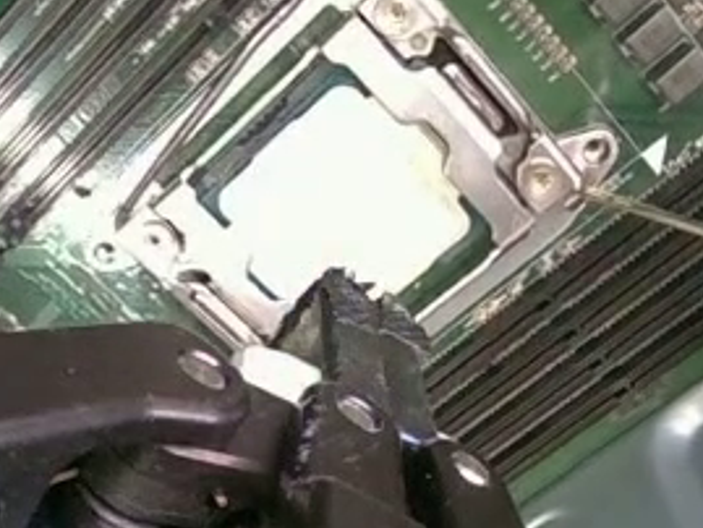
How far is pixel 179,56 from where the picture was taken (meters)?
0.216 meters
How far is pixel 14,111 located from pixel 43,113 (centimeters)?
0.6 centimeters
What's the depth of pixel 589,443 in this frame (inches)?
10.1 inches
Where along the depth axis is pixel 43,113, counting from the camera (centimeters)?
21.9 centimeters
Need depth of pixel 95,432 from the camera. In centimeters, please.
9.4 centimeters
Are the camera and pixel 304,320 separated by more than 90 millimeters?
Yes
